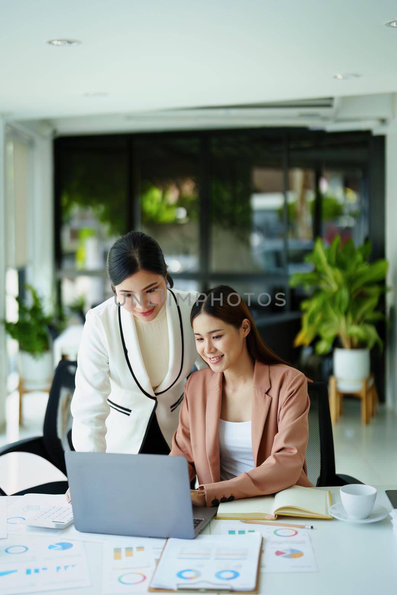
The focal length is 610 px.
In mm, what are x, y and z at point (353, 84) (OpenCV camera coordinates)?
(1080, -1485, 4250)

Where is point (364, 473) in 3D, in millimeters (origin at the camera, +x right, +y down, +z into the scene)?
(1138, 1206, 4188)

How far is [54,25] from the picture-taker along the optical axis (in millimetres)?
3031

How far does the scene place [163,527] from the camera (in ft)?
5.25

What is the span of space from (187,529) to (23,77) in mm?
3400

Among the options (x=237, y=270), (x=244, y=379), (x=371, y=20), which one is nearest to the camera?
(x=244, y=379)

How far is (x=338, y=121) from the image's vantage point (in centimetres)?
596

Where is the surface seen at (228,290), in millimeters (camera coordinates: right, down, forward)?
(108, -23, 2195)

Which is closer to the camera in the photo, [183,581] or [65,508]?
[183,581]

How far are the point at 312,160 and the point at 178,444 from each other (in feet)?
16.3

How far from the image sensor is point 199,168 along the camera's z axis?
6.77m

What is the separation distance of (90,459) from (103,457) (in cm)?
4

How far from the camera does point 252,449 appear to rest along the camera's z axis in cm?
205

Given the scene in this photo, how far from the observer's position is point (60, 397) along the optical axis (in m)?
2.72

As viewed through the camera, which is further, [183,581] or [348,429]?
[348,429]

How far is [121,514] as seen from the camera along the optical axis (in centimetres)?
162

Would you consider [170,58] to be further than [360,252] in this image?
No

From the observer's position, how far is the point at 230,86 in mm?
4258

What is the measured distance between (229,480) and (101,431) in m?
0.55

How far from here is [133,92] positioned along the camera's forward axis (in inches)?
174

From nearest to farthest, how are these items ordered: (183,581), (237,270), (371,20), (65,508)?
(183,581)
(65,508)
(371,20)
(237,270)

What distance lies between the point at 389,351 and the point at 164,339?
4.22m

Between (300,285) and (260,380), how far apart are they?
454 cm
